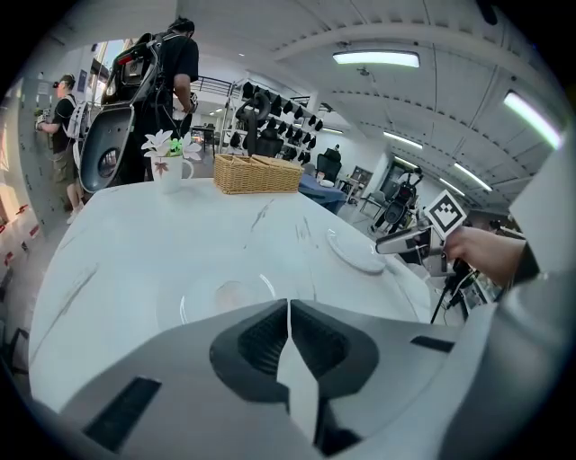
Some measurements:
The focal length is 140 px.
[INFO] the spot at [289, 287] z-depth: 0.174 m
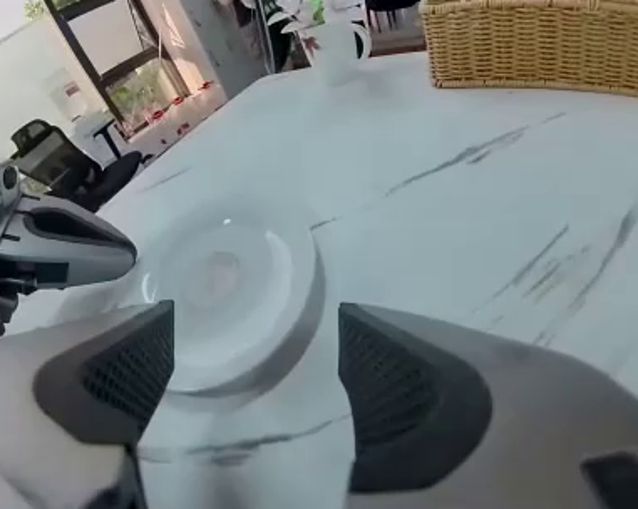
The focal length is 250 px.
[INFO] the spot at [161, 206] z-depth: 0.248 m
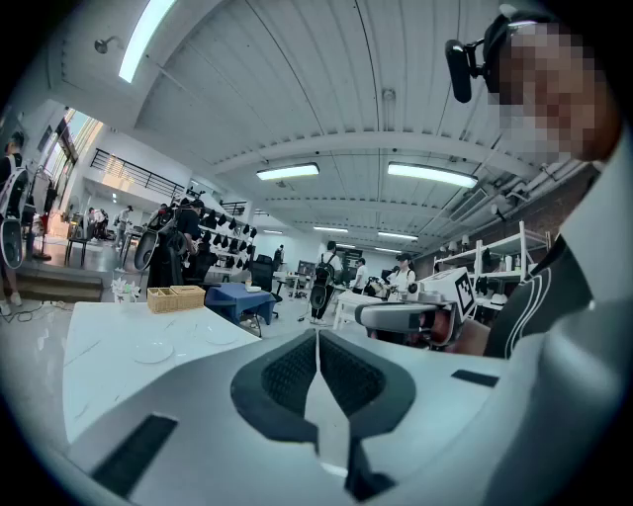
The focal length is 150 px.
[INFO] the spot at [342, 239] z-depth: 5.233 m
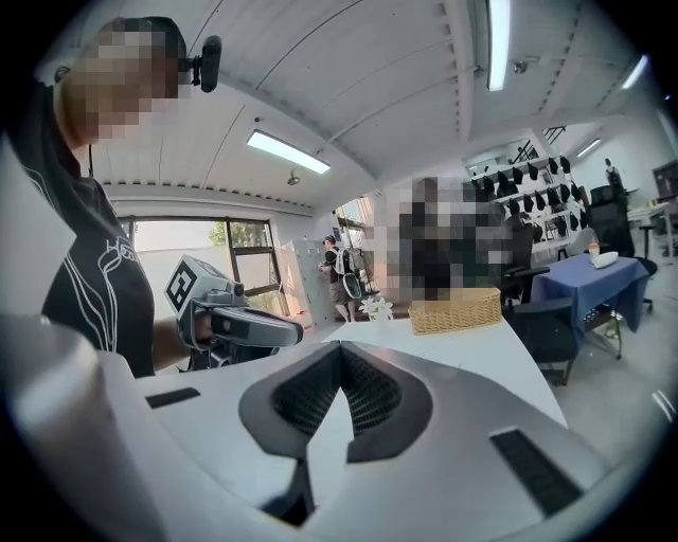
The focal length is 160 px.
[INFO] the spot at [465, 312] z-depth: 0.427 m
